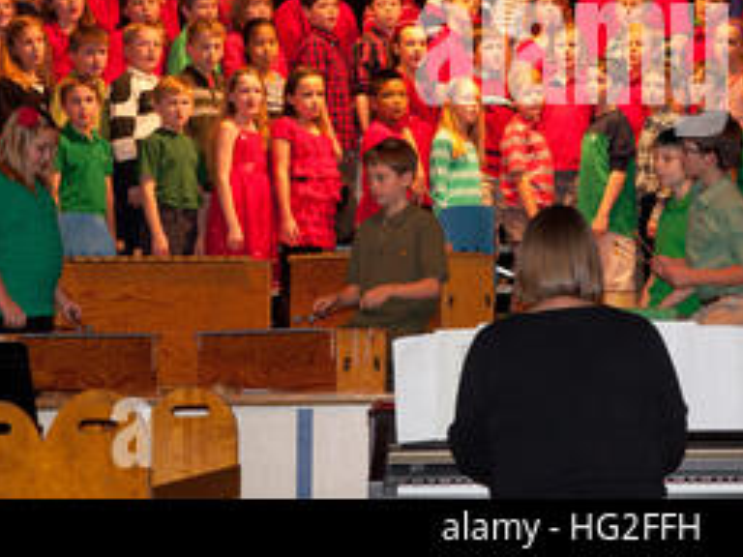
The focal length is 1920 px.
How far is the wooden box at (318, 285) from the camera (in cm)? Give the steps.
Edge pixels: (321, 252), (321, 326)
True span ≈ 31.2 cm
Apparent span = 326 - 252 = 74 px
Depth = focal length * true span / apparent span = 1920 * 31.2 / 74 = 809.5 cm
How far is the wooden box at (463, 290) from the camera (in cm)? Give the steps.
Edge pixels: (466, 252), (466, 328)
True span ≈ 32.4 cm
Apparent span = 328 - 252 = 76 px
Depth = focal length * true span / apparent span = 1920 * 32.4 / 76 = 818.5 cm
